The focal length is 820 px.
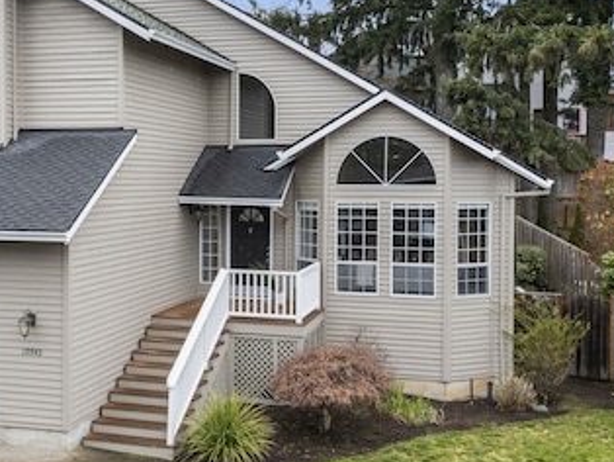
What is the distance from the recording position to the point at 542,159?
2463 cm

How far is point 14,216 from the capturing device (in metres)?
10.9

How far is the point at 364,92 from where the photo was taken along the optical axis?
17322mm

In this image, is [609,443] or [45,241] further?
[609,443]

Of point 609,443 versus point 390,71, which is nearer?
point 609,443

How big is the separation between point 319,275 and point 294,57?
4880 mm

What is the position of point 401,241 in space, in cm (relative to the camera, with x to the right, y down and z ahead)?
(173, 23, 1560)

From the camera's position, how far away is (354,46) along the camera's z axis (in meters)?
28.8

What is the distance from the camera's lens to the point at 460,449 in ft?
40.7

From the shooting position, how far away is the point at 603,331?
17723 millimetres

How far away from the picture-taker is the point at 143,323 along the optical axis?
13765 mm

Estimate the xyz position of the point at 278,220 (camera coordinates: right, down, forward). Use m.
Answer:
(-0.59, -0.20, 16.64)

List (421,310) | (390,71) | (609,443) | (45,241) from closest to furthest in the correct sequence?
(45,241) < (609,443) < (421,310) < (390,71)

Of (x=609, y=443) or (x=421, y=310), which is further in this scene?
(x=421, y=310)

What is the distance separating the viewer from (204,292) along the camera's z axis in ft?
54.8

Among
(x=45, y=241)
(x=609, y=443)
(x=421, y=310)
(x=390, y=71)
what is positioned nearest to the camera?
(x=45, y=241)

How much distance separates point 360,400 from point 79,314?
4.43 m

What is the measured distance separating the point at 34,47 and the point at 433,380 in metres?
9.28

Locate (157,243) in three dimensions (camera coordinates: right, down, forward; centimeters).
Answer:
(-272, 23, 1471)

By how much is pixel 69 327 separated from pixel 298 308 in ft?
14.8

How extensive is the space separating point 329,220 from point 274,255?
152 centimetres

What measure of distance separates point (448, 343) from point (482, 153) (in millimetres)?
3444

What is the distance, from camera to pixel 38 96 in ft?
45.8
